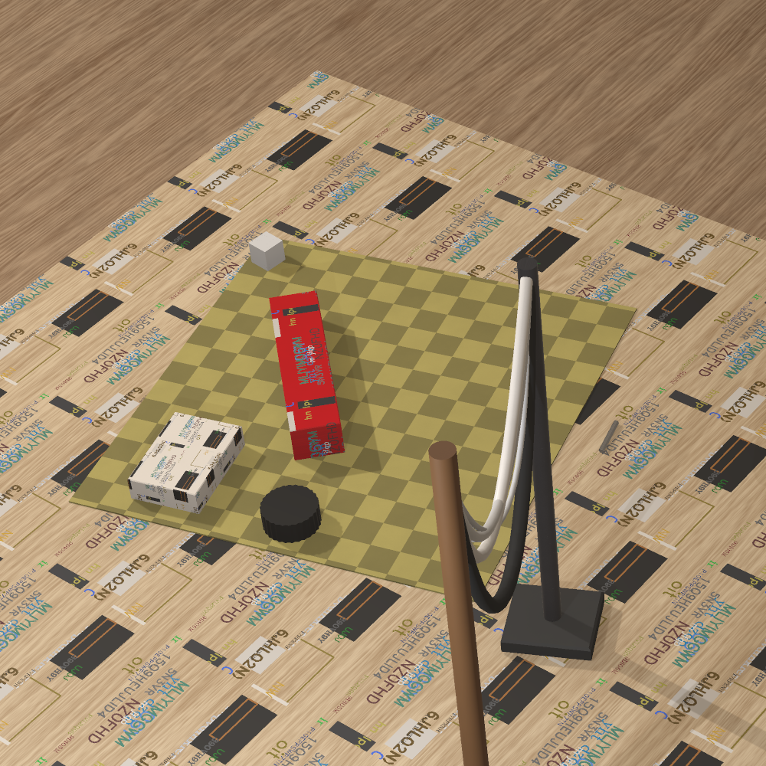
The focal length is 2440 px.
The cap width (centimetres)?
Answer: Around 5 cm.
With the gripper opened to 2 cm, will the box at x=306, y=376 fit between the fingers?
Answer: No.
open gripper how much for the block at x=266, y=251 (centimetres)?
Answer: Around 4 cm.
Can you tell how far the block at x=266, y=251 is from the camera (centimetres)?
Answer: Around 239 cm.
